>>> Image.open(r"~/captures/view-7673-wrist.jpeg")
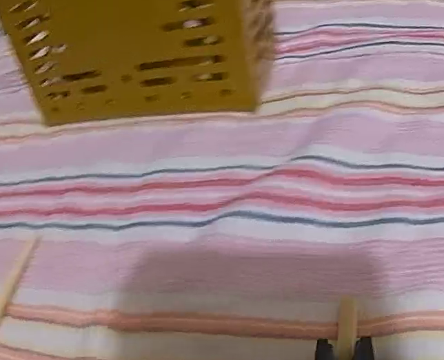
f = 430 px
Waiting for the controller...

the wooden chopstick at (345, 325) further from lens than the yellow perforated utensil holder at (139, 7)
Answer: Nope
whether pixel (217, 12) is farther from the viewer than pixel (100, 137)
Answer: Nope
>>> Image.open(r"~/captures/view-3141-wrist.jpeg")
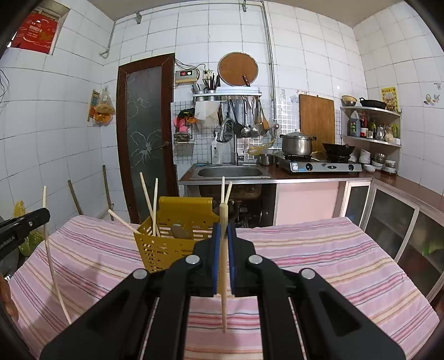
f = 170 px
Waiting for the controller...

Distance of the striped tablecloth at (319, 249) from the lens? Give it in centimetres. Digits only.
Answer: 35.7
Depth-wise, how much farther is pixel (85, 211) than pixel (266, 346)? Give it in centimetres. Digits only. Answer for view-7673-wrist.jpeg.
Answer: 6.9
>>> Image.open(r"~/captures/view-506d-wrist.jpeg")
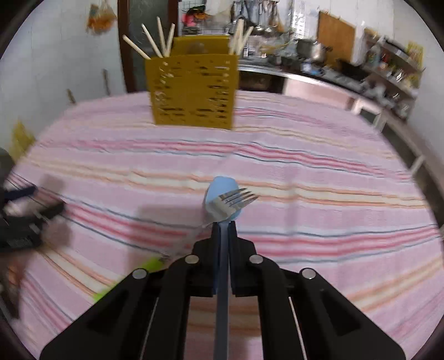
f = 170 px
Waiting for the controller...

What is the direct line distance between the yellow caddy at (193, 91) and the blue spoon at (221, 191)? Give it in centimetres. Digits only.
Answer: 18.3
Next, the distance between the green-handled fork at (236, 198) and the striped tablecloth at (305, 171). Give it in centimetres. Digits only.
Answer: 12.0
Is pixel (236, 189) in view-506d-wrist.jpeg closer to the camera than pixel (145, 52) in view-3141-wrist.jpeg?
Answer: Yep
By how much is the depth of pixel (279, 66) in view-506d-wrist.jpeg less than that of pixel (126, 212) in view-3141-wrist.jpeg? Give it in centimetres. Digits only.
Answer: 76.1
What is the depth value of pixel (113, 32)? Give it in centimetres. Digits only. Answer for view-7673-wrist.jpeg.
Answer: 21.5
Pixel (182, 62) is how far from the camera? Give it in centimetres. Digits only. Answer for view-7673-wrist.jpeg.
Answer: 21.9
